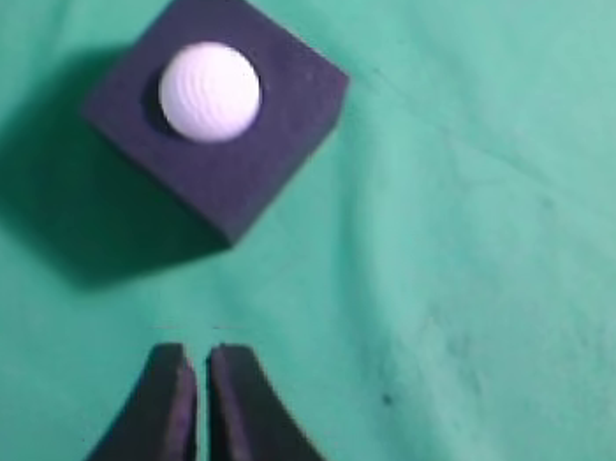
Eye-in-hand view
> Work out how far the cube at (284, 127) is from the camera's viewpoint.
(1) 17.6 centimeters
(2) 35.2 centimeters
2
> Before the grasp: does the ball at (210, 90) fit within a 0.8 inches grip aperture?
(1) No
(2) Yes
1
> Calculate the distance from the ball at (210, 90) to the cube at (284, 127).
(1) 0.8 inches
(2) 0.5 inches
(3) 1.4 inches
3
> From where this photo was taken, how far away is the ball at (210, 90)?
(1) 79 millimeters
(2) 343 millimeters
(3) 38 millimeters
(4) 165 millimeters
2
